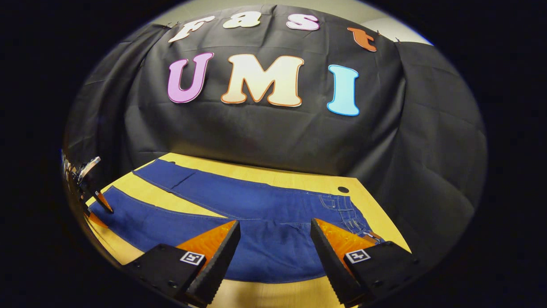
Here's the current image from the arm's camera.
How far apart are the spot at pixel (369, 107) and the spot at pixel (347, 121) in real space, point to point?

~16 centimetres

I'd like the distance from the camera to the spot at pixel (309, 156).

~62 centimetres

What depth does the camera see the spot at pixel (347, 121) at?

~56 centimetres

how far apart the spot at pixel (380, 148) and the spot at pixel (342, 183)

~31 centimetres

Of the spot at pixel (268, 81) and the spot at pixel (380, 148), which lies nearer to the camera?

the spot at pixel (268, 81)

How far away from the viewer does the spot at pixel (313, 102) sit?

~54 centimetres

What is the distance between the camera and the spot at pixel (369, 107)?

~53 centimetres

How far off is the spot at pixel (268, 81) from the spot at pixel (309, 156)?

~41 centimetres

